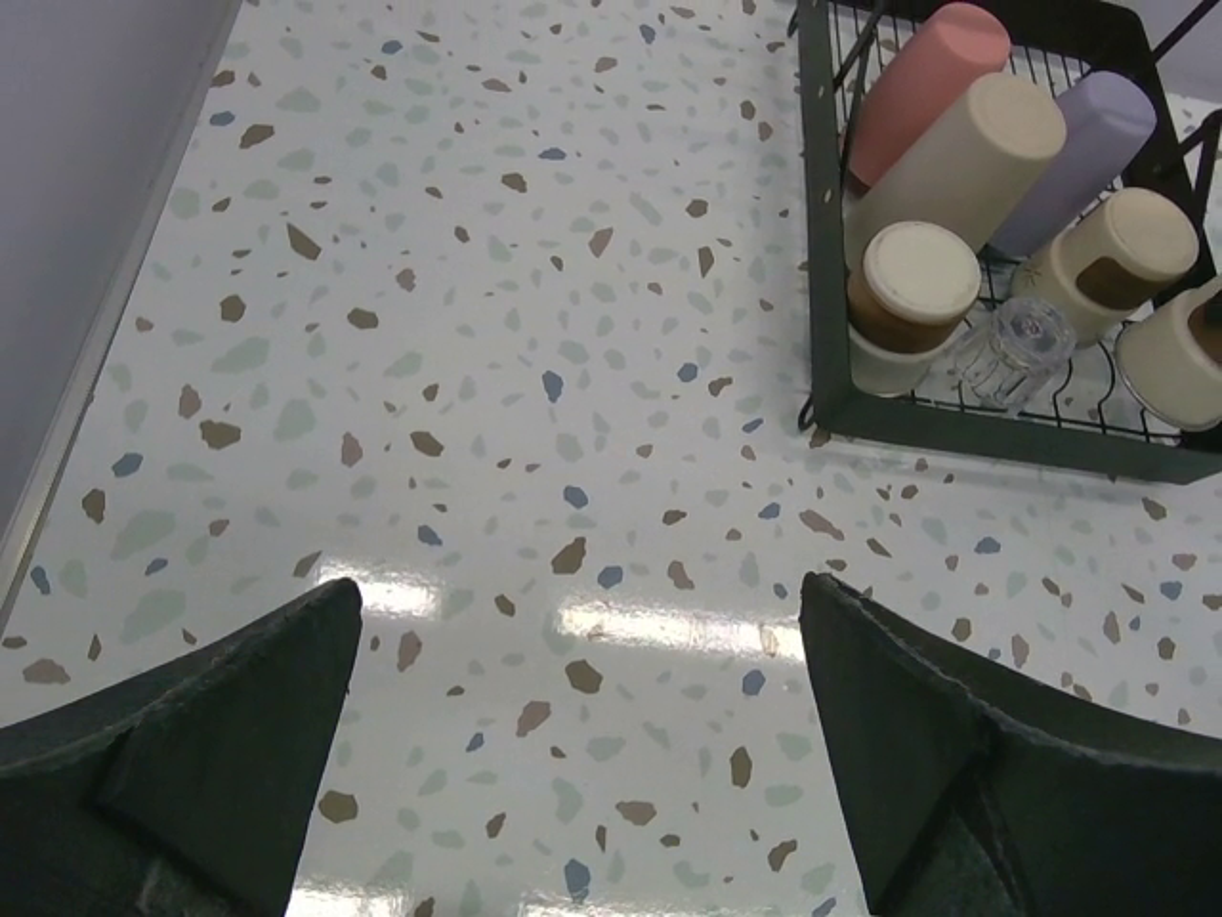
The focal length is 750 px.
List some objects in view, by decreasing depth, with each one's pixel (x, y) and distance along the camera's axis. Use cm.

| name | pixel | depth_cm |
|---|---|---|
| black metal dish rack | [1087, 421] | 53.1 |
| purple bottle | [1108, 117] | 44.9 |
| pink bottle | [961, 42] | 44.9 |
| beige and brown cup | [1135, 245] | 44.5 |
| clear glass cup | [1012, 352] | 42.4 |
| beige and brown cup | [1171, 360] | 41.9 |
| beige and brown cup | [913, 285] | 40.3 |

